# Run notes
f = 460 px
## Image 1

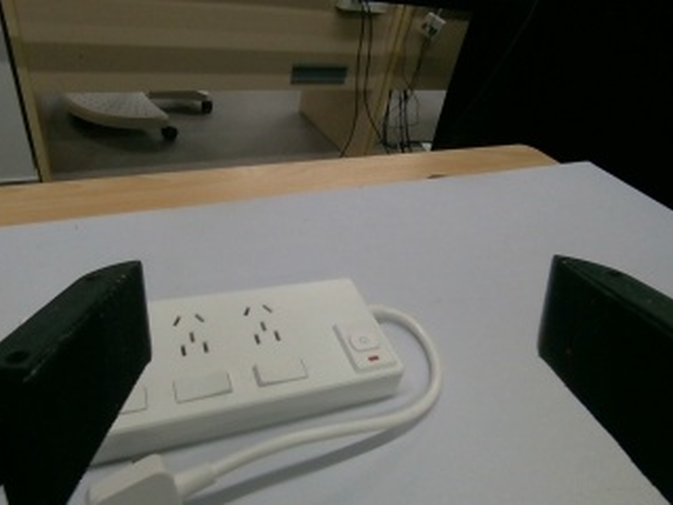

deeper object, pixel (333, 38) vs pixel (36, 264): Pixel (333, 38).
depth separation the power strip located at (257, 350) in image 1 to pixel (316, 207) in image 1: 185 mm.
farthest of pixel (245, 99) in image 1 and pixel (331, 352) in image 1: Pixel (245, 99) in image 1.
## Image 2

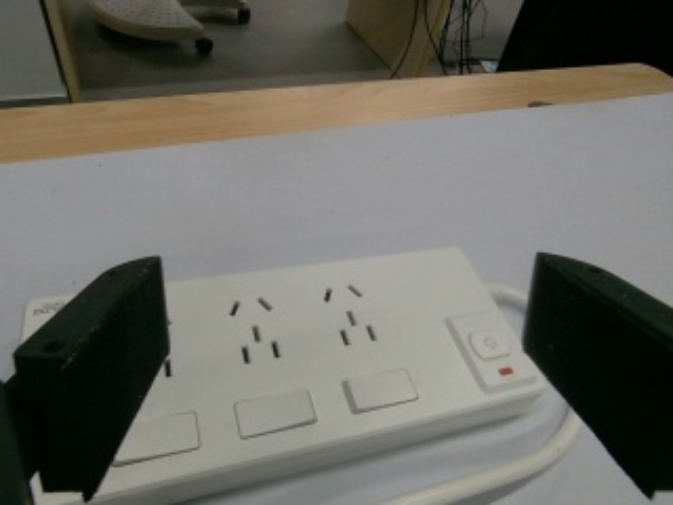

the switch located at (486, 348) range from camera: 210 mm.
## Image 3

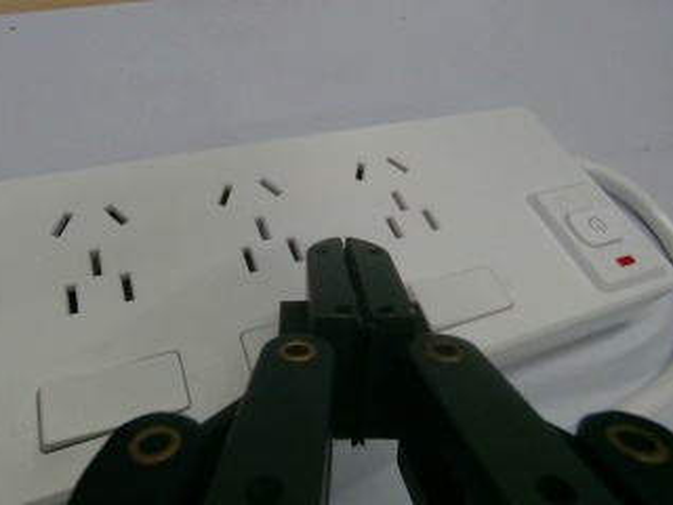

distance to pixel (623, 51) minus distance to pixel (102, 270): 181 mm.
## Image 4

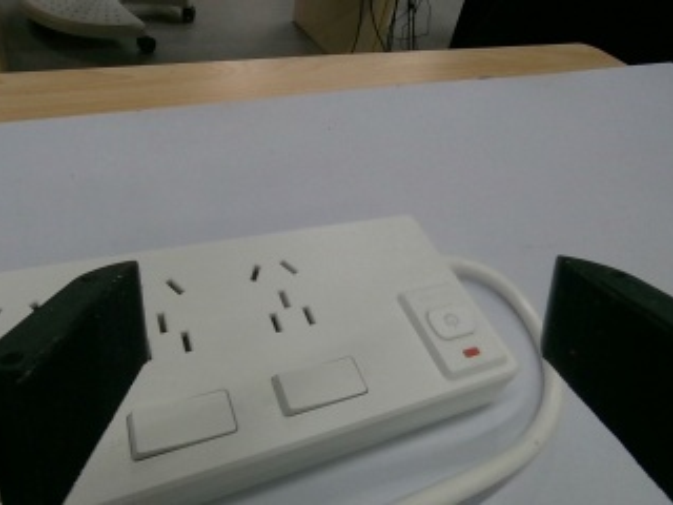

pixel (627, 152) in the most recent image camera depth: 383 mm.
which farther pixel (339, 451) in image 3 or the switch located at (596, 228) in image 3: The switch located at (596, 228) in image 3.
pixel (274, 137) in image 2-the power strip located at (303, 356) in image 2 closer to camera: The power strip located at (303, 356) in image 2.
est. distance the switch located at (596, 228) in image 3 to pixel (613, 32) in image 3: 223 mm.
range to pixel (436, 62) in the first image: 1739 mm.
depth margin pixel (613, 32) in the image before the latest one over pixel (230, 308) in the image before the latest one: 194 mm.
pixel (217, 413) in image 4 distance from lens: 132 mm.
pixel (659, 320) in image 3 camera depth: 169 mm.
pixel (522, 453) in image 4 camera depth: 160 mm.
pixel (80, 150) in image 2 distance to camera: 312 mm.
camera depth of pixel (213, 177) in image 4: 242 mm.
